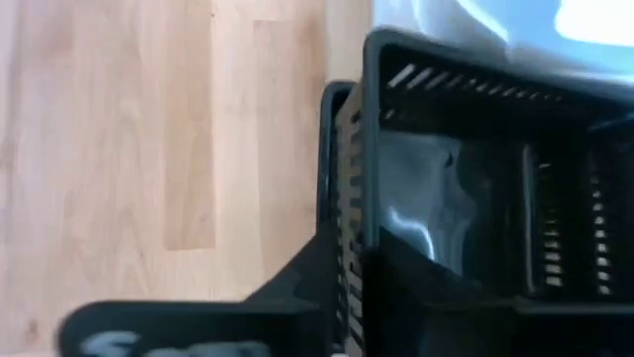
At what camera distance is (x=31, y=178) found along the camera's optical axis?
30.3 cm

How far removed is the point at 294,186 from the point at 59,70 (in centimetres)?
26.5

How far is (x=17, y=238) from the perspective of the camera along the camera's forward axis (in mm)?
294

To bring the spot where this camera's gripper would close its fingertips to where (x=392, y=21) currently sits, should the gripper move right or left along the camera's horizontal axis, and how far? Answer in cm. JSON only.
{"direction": "right", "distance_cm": 8.1}

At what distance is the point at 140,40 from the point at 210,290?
27.1 cm

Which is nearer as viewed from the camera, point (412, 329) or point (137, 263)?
point (412, 329)

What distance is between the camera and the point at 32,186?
0.302 metres

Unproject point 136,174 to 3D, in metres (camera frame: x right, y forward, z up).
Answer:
(-0.182, 0.318, 0.005)

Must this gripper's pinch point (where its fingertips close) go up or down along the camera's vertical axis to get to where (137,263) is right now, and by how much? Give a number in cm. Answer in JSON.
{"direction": "down", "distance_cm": 6.3}

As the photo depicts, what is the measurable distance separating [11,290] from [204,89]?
0.257m

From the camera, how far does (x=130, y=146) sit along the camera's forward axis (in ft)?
1.053

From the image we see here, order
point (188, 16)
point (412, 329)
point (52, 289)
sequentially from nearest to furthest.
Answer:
point (412, 329) → point (52, 289) → point (188, 16)

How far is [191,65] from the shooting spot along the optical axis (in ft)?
1.122

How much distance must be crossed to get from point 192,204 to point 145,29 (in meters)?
0.197

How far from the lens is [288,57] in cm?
36.0

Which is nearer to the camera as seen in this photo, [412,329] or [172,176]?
[412,329]

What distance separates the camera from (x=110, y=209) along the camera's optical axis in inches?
12.19

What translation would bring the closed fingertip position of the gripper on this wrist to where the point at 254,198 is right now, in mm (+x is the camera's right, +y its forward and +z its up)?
(-76, 223, -2)

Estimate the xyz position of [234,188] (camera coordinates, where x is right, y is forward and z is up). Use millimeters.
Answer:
(-86, 330, -10)

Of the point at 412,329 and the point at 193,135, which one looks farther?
the point at 193,135

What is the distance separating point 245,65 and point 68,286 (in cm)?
27.7

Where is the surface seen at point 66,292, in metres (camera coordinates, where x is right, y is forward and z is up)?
(-0.233, 0.294, -0.105)

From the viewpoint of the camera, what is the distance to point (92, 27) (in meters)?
0.332

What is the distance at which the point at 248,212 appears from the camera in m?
0.329

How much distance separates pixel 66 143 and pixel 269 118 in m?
0.201

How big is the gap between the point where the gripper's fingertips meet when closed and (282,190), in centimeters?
23.3

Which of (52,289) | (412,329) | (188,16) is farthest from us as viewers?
(188,16)
